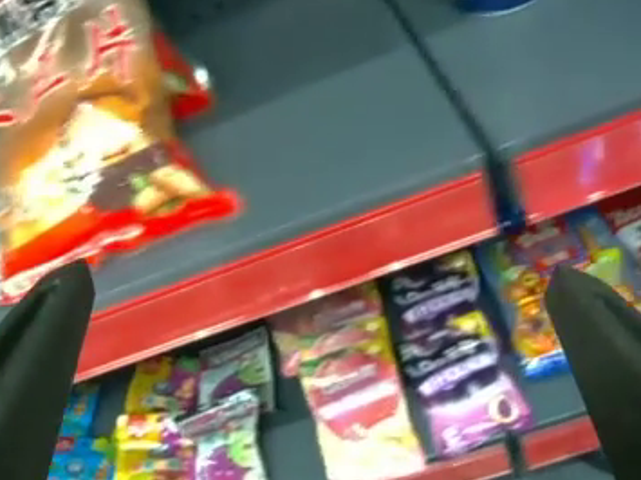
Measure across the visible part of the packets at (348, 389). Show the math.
True span ~ 11.0 cm
Edge pixels: (308, 401), (400, 375)
Span in the image = sqrt((400 - 308)**2 + (401 - 375)**2) = 96 px
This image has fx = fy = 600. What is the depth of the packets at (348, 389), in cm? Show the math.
Depth = focal length * true span / span in the image = 600 * 11.0 / 96 = 68.8 cm
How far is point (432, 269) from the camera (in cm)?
75.5
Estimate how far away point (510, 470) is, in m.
0.648
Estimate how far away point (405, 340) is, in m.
0.719
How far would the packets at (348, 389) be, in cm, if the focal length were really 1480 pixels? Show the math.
Depth = focal length * true span / span in the image = 1480 * 11.0 / 96 = 169.6 cm
